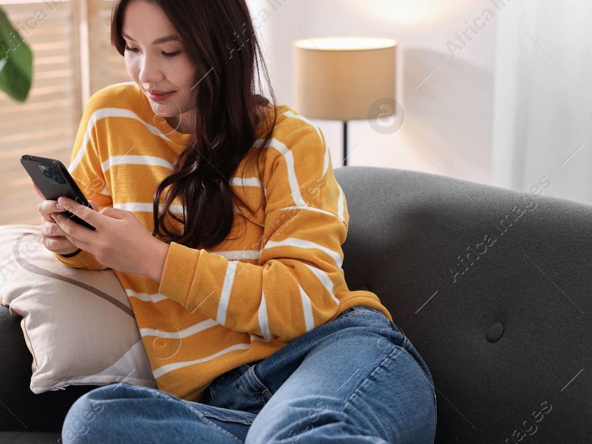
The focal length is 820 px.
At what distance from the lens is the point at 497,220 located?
53.9 inches

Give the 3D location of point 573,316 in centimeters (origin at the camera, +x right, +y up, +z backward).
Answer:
(41, -14, -122)

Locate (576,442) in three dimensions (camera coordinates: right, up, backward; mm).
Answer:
(393, -309, -1165)

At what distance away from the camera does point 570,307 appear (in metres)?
1.23

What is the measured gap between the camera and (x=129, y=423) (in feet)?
3.39

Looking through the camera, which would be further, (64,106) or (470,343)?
(64,106)

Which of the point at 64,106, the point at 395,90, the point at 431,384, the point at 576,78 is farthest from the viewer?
the point at 64,106

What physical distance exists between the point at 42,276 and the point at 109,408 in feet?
1.21

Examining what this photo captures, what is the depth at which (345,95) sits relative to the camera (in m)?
2.34

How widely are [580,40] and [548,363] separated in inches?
38.8

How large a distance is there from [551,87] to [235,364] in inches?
44.8

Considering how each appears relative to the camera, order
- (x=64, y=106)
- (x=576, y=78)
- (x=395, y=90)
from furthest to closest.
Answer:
(x=64, y=106), (x=395, y=90), (x=576, y=78)

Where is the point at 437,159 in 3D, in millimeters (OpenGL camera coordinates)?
(420, 187, -2465)

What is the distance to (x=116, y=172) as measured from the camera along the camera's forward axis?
1397mm

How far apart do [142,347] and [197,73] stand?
17.9 inches

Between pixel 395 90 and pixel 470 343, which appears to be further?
pixel 395 90

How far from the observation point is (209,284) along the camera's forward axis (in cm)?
123

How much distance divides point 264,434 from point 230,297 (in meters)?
0.25

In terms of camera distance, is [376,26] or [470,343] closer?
[470,343]

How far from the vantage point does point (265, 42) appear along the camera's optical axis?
2961 millimetres

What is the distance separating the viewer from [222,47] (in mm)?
1327

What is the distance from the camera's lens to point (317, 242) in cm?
128

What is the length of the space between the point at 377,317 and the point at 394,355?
0.10 m
